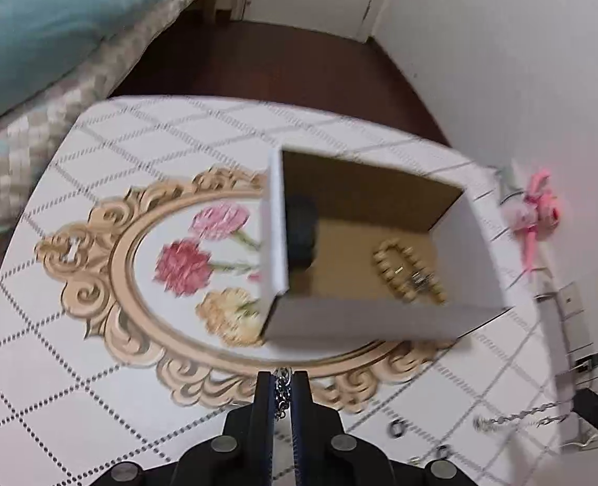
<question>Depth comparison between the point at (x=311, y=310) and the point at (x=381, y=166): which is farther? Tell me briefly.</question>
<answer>The point at (x=381, y=166).</answer>
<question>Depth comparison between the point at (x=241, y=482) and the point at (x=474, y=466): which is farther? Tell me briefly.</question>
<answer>The point at (x=474, y=466).</answer>
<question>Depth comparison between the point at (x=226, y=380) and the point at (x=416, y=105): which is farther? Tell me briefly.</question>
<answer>The point at (x=416, y=105).</answer>
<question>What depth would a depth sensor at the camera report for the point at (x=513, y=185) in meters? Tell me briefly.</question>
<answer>Approximately 0.776 meters.</answer>
